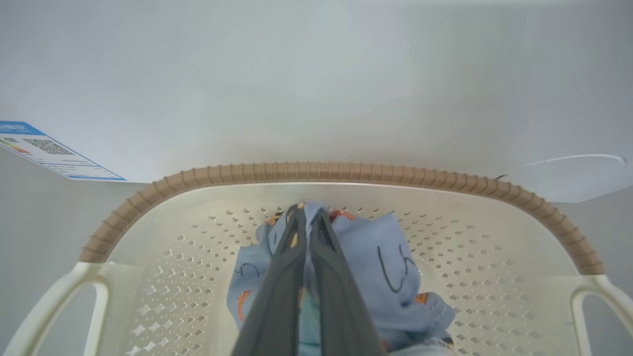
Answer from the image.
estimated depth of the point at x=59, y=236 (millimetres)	246
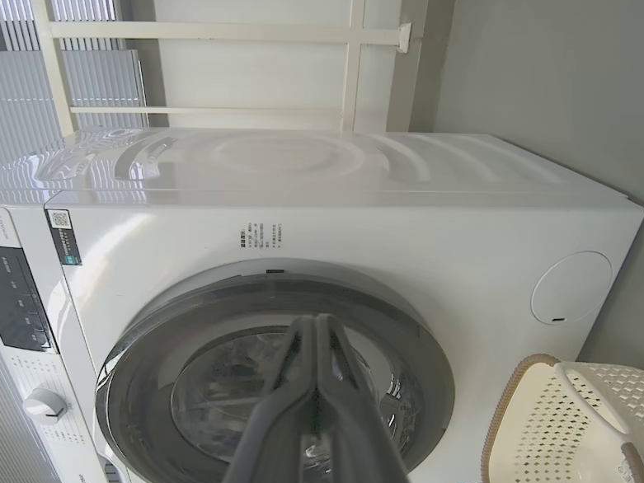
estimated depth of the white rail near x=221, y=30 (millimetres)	998
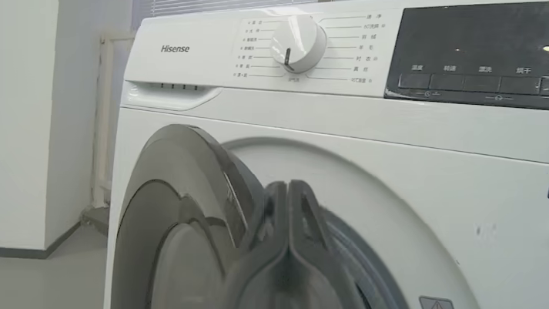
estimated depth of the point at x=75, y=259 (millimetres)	1598
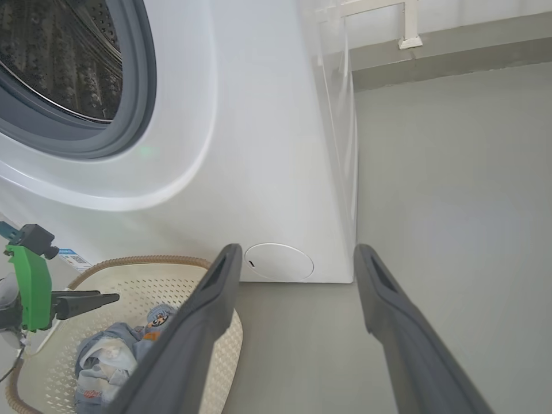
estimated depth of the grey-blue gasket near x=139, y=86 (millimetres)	263
